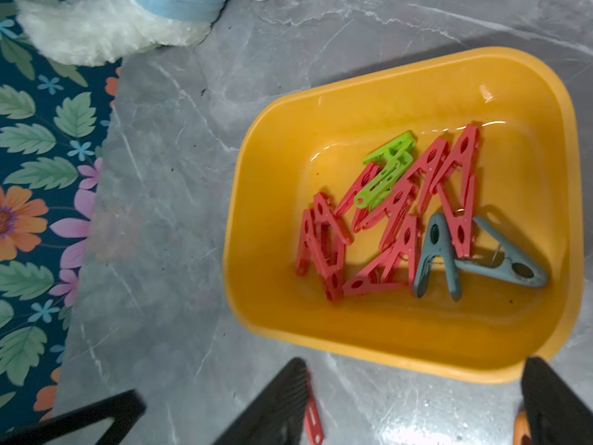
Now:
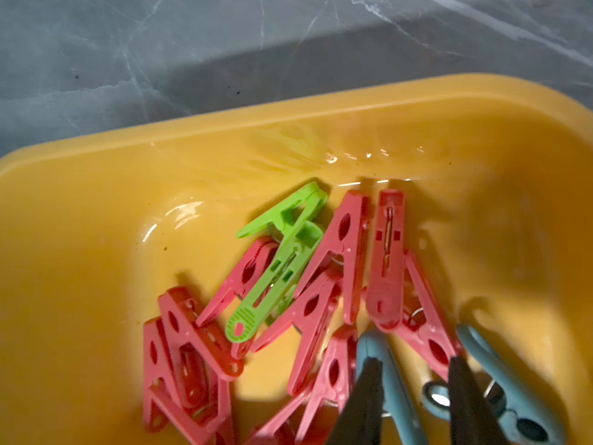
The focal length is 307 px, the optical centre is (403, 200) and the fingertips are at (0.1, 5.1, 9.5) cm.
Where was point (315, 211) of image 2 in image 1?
[409, 148]
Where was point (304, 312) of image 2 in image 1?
[393, 201]
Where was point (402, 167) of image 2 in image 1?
[459, 120]
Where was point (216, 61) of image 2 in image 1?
[354, 71]
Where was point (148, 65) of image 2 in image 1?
[317, 77]
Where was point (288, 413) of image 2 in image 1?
[378, 261]
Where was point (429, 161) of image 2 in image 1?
[474, 115]
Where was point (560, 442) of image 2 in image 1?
[542, 277]
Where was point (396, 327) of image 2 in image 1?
[447, 214]
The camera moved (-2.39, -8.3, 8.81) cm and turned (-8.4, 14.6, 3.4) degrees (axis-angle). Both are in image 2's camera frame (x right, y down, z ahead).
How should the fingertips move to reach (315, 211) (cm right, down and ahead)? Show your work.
Match in image 1: (409, 148)
Lens distortion: small
Corrected for the turn = (409, 148) rotated by (8.4, -14.6, -3.4) degrees = (323, 100)
Parallax in y = 100 - 211 = -111 px
Pixels from centre = 100 - 200 = -100 px
Depth = (focal length * move down - pixels from centre * move ahead) / parallax = (307 * (-8.3) - (-100) * 8.81) / (-111) = (-2548.1 - (-881)) / (-111) = -1667.1 / (-111) = 15.0 cm
Right of the camera = (x - centre x) * depth / focal length = (315 - 403) * 15.0 / 307 = -4.3 cm
Down from the camera = (y - centre y) * depth / focal length = (211 - 200) * 15.0 / 307 = 0.5 cm
From the fingertips = (right, down, depth) - fingertips = (-4.3, 0.5, 15.0) - (0.1, 5.1, 9.5) = (-4.4, -4.6, 5.5) cm
Between the fingers? no
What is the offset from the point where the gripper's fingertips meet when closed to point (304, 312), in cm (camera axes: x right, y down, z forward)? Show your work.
Match in image 1: (393, 201)
Lens distortion: small
Corrected for the turn = (393, 201) rotated by (8.4, -14.6, -3.4) degrees = (310, 158)
Parallax in y = 158 - 312 = -154 px
Pixels from centre = 158 - 200 = -42 px
Depth = (focal length * move down - pixels from centre * move ahead) / parallax = (307 * (-8.3) - (-42) * 8.81) / (-154) = (-2548.1 - (-370.02)) / (-154) = -2178.08 / (-154) = 14.1 cm
Right of the camera ~ -4.6 cm
Down from the camera ~ 4.8 cm
From the fingertips = (right, down, depth) - fingertips = (-4.6, 4.8, 14.1) - (0.1, 5.1, 9.5) = (-4.7, -0.3, 4.6) cm
Between the fingers? no
